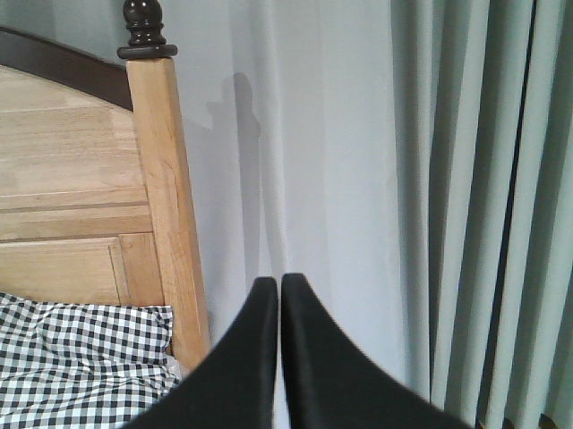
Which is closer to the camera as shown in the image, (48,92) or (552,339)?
(48,92)

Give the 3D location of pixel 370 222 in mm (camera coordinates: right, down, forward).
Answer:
(184, 53, 883)

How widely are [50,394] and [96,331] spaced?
0.13 m

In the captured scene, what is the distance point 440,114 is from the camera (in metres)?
0.94

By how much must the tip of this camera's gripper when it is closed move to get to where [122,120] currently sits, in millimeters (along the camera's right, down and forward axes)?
(-259, -156, 620)

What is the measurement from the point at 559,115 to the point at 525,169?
0.459ft

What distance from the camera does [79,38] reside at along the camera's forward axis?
83.2 centimetres

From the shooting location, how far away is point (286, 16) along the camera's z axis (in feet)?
2.52

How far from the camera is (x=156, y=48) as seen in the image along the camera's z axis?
2.253ft

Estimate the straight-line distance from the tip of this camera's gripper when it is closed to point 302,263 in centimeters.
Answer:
76.2

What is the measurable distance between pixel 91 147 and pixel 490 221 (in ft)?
2.70

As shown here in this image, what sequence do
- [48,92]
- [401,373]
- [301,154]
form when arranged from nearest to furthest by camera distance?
[48,92] → [301,154] → [401,373]

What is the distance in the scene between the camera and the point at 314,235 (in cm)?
88.7

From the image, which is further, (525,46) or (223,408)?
(525,46)

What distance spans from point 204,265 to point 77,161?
321 mm

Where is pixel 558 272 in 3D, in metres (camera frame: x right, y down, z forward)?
(0.635, 0.174, 1.015)

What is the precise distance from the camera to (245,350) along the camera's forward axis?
0.08 meters

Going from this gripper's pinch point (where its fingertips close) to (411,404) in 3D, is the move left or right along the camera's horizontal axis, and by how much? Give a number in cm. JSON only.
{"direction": "right", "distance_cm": 1.9}

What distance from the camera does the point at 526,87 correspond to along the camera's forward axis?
0.89m

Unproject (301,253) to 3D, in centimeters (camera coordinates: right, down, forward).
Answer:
(4.6, 11.4, 87.0)

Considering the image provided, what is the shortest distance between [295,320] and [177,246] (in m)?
0.72

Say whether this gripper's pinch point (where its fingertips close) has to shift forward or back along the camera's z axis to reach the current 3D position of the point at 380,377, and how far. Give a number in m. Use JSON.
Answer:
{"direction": "back", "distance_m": 0.048}

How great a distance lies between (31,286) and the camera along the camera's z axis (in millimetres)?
833

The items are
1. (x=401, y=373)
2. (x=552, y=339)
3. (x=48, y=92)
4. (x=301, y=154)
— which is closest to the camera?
(x=48, y=92)

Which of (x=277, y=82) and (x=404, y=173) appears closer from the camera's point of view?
(x=277, y=82)

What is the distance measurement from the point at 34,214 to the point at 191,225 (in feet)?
0.91

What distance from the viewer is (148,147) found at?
0.74 m
